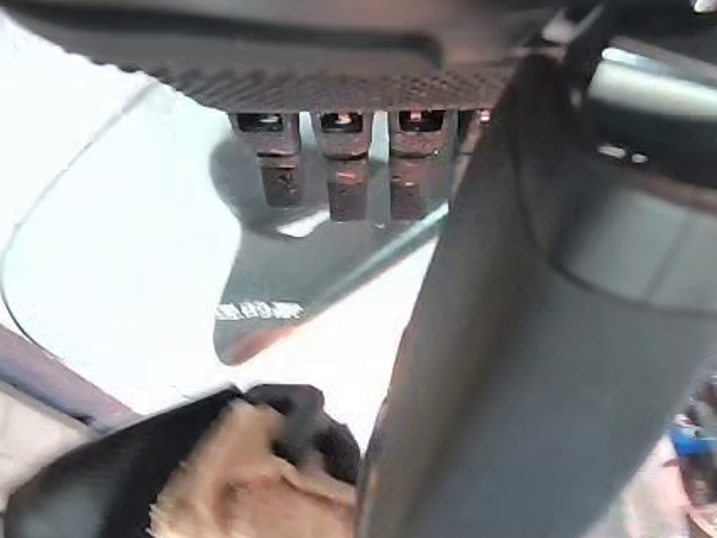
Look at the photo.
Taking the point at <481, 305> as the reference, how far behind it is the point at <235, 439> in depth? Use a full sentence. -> The front-to-back separation from the point at <481, 305> back to the point at <235, 439> is 15.1 centimetres.
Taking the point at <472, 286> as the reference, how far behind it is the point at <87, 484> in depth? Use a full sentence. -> The front-to-back separation from the point at <472, 286> back to the point at <87, 484> is 17.4 centimetres.
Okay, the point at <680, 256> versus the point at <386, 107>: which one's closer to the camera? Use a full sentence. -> In the depth comparison of the point at <680, 256> and the point at <386, 107>, the closer one is the point at <680, 256>.
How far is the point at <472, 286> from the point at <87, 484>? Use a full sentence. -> The 3D distance between the point at <472, 286> and the point at <87, 484> comes to 24.5 centimetres.
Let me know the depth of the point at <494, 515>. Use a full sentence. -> The camera's distance to the point at <494, 515> comes out to 9.0 centimetres.
